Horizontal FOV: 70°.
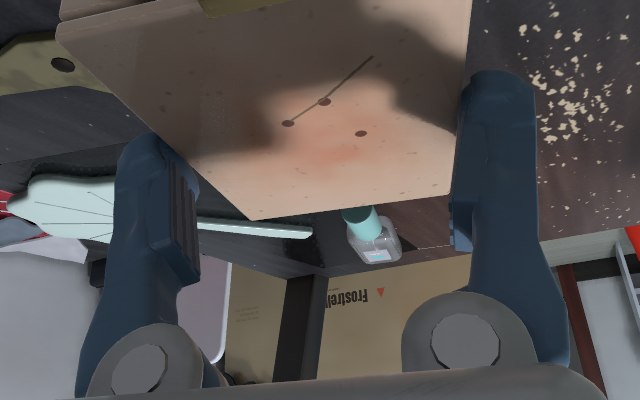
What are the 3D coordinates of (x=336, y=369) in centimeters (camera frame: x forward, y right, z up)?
(146.2, 5.3, -54.3)

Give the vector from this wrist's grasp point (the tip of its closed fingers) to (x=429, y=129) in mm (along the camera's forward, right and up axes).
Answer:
(-8, 28, 0)

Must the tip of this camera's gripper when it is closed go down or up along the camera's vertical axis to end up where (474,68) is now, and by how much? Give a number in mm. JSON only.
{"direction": "up", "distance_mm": 38}

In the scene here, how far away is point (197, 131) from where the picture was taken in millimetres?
109

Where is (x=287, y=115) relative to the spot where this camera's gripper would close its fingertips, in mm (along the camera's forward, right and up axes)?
(-17, -7, 2)

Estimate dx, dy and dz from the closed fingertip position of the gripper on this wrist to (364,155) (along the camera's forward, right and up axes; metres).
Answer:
(0.003, 0.013, -0.005)

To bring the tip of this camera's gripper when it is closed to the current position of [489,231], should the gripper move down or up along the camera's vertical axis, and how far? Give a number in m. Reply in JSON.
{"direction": "down", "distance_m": 0.023}

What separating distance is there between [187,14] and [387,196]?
9.4cm

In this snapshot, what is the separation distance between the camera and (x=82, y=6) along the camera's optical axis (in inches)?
3.16

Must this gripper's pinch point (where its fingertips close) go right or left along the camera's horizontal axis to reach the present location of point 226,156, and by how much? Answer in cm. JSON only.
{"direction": "left", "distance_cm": 2.4}

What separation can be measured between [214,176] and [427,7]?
77 millimetres

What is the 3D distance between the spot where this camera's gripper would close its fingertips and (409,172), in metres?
0.032

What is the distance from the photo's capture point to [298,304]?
1.689ft

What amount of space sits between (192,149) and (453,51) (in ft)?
0.219

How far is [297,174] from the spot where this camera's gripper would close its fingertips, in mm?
16

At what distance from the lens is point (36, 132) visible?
219 millimetres

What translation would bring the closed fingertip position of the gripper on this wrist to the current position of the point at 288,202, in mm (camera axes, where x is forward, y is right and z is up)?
(31, -10, -18)

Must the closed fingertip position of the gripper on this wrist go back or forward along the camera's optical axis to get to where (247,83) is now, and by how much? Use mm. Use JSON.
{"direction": "back", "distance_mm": 29}

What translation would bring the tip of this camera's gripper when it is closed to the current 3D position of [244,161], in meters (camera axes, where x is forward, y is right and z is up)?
(0.002, -0.020, -0.007)

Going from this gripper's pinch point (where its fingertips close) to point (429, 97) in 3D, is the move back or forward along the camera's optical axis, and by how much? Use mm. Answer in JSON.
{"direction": "back", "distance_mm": 21}
